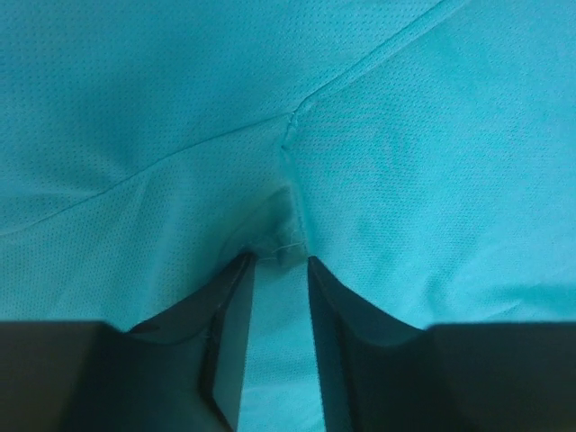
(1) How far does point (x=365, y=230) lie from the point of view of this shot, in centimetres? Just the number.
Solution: 15
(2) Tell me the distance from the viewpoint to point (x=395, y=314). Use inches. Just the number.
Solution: 8
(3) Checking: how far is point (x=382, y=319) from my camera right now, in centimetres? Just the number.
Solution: 8
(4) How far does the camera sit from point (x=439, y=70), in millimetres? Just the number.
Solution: 117
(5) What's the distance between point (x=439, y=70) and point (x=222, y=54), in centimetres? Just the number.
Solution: 7
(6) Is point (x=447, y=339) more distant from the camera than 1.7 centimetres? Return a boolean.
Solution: true
